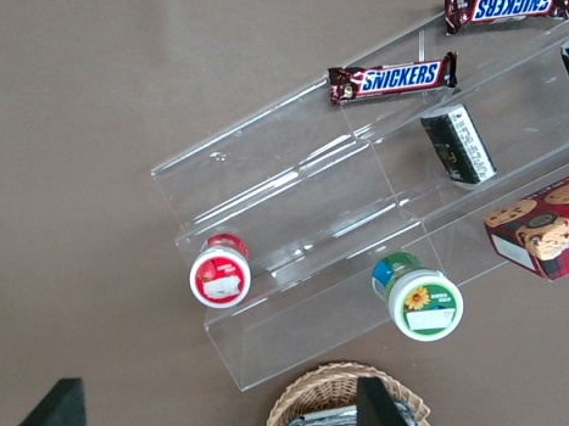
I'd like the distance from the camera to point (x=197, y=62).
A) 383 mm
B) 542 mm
B

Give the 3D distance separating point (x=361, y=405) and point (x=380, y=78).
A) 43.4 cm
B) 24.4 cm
A

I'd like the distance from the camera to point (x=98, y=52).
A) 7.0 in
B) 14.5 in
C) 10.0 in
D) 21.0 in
D

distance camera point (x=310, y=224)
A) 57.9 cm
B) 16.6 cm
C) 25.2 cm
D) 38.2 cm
A

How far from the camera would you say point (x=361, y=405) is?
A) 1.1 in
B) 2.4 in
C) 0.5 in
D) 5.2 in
D

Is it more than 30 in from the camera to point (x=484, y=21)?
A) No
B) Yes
A

